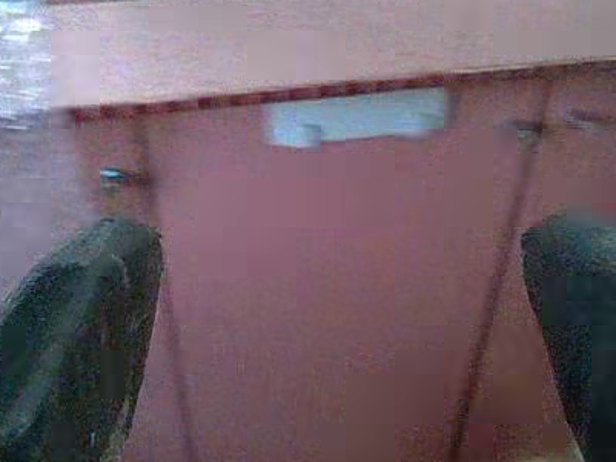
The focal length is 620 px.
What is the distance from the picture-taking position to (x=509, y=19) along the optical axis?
15.89 inches

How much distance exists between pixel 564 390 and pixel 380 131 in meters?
0.405

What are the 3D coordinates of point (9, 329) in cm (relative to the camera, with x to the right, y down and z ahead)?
(-3.2, 1.0, 6.6)

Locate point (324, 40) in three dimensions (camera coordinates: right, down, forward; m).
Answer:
(0.010, -0.118, 0.378)

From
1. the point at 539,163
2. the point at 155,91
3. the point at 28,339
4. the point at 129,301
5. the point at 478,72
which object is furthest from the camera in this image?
the point at 539,163

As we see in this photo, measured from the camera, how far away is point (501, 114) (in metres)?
0.511

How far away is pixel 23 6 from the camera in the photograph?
0.319 metres

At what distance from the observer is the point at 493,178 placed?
1.819 feet

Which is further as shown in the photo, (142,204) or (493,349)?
(493,349)

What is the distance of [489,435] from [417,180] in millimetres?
490

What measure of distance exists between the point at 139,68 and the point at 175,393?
15.10 inches

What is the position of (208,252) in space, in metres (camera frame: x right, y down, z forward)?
(-0.084, 0.018, 0.523)

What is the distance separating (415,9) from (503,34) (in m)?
0.069

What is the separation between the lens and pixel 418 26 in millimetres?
389

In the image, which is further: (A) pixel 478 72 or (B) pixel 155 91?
(A) pixel 478 72

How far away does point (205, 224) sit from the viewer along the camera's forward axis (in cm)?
50.5

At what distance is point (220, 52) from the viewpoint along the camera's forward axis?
0.365 meters

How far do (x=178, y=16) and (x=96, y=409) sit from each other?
312mm

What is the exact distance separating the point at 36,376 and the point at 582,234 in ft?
0.240

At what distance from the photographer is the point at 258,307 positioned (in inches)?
23.02

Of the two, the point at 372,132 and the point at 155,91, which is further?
the point at 372,132

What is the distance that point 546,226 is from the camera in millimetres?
97

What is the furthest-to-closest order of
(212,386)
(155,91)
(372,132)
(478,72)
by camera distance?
(212,386)
(372,132)
(478,72)
(155,91)
